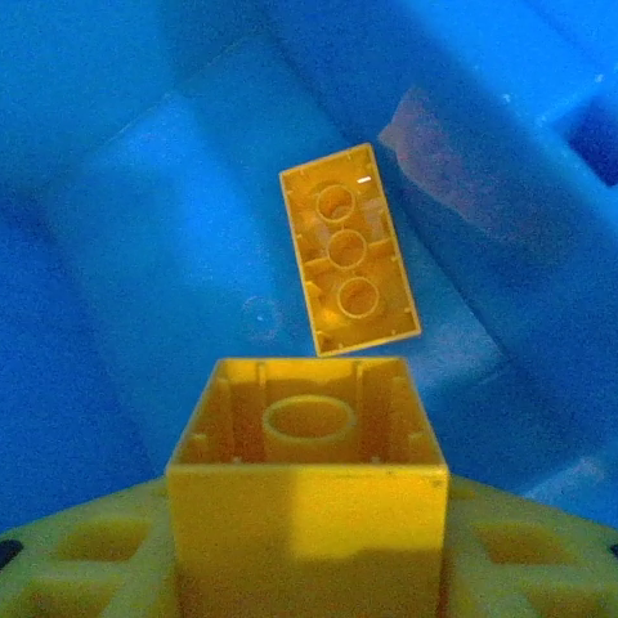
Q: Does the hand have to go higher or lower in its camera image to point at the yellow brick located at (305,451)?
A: Go up.
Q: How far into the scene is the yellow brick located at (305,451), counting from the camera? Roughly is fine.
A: The camera is 7 centimetres from the yellow brick located at (305,451).
